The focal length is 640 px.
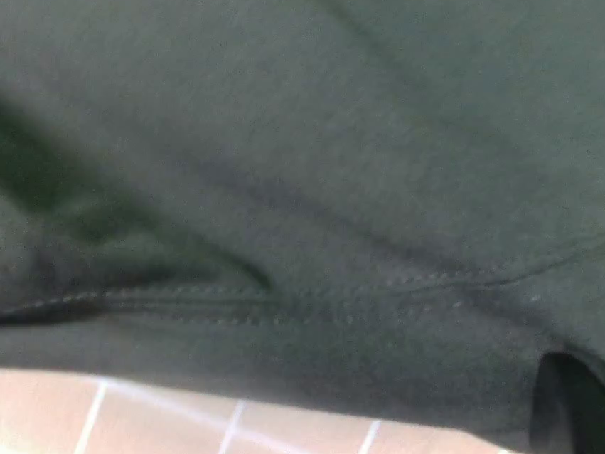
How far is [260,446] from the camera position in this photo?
236 mm

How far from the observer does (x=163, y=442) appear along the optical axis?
0.239 metres

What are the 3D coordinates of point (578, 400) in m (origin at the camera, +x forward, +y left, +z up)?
(0.091, -0.040, -0.025)

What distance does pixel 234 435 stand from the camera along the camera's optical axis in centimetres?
23.6

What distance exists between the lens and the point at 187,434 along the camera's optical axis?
0.237 metres

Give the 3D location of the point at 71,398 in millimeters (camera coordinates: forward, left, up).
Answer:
(237, 82, -61)

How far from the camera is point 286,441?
0.235 meters

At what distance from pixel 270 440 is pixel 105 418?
0.060 meters

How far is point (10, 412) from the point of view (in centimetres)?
24.0

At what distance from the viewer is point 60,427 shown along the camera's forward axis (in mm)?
240

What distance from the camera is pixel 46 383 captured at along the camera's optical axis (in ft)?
0.778

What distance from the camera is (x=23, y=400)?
239mm

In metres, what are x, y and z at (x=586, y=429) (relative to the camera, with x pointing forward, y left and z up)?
(0.086, -0.039, -0.028)

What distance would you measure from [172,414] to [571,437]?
6.98 inches
